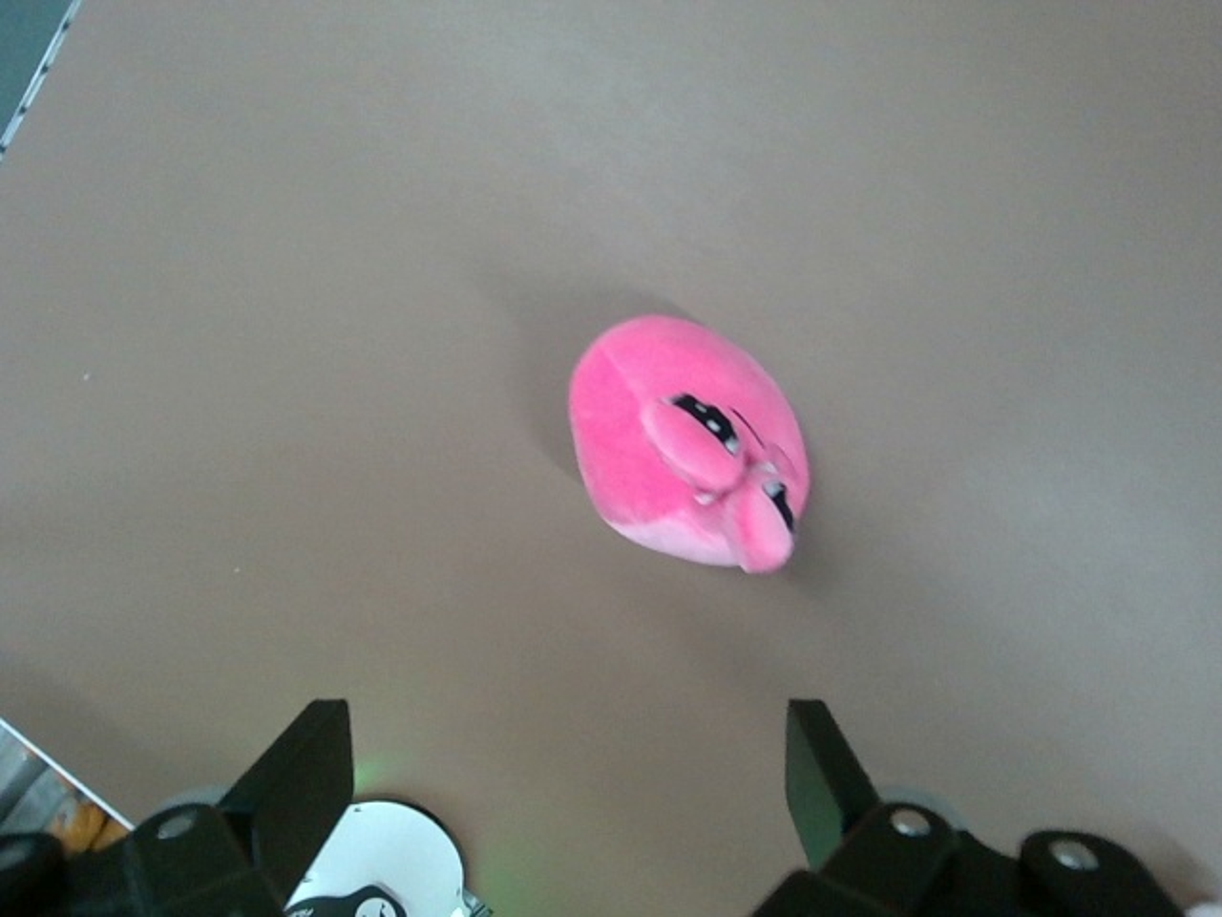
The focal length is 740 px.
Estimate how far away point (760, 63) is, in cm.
51.2
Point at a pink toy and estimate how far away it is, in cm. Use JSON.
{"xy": [694, 467], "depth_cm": 39.3}
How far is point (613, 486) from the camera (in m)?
0.475
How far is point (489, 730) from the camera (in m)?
0.658
